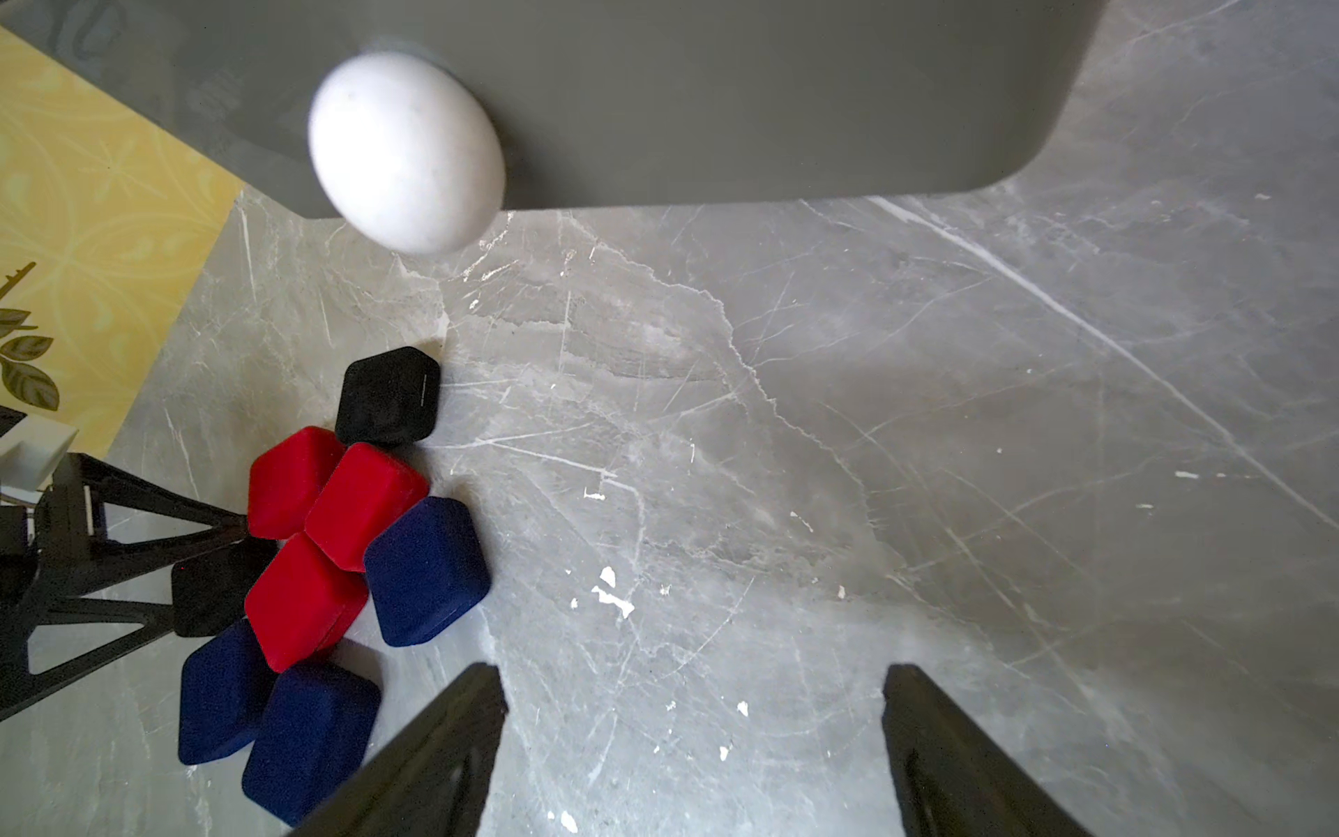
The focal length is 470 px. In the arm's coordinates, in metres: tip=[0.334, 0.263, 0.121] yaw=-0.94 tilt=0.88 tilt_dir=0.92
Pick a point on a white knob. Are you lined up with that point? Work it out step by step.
White knob: at (405, 148)
Going straight down, the gripper lands at: (777, 652)
Offset right in the picture ≈ -0.022 m
Offset up in the picture ≈ 0.075 m
Picture right, in the arm's axes = (cos(yaw), sin(yaw)) = (cos(-0.94), sin(-0.94)) = (0.590, -0.808)
Picture up, in the arm's axes = (-sin(yaw), cos(yaw)) = (0.808, 0.590)
Move = offset right × picture right + offset up × picture up = -0.022 × (0.590, -0.808) + 0.075 × (0.808, 0.590) = (0.048, 0.062) m
Goal = tip + move = (0.334, 0.263) + (0.048, 0.062) = (0.382, 0.325) m
Length of the move = √(0.048² + 0.062²) = 0.078 m
Lined up (within 0.02 m)? 0.078 ≥ 0.02, so no
